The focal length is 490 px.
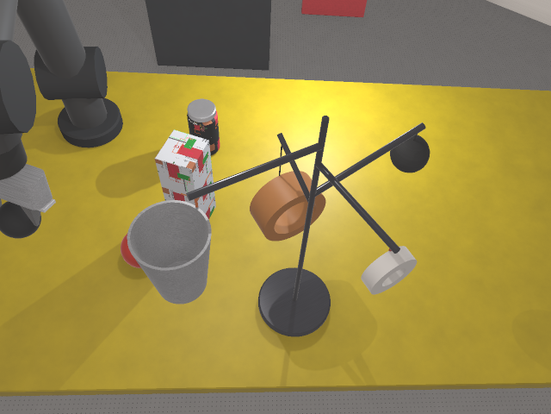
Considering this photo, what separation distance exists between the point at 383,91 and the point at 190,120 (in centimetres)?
53.8

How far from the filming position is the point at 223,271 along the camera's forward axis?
976mm

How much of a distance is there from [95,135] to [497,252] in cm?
91.1

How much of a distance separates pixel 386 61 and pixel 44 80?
200.3cm

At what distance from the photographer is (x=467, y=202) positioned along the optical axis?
3.597 feet

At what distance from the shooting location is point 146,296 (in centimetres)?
94.1

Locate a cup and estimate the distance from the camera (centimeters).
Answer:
(171,247), 60.5 centimeters

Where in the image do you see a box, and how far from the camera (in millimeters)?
(186, 169), 855 millimeters

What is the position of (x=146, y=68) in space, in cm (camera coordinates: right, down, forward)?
(-63.9, -68.9, 249.7)

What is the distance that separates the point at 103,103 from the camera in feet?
3.713

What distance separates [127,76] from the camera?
128.1 cm

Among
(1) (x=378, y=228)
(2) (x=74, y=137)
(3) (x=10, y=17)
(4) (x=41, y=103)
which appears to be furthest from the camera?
(4) (x=41, y=103)

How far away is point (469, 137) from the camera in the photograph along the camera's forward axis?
3.977ft

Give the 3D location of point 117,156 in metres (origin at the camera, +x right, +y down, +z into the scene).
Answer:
(-0.354, -0.113, 1.130)

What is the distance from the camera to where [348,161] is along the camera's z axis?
1150 mm

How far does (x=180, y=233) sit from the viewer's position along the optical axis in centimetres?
58.9

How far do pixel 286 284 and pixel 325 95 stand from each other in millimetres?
558

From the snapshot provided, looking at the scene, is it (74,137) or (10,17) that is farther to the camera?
(74,137)

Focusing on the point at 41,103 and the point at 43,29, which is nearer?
the point at 43,29
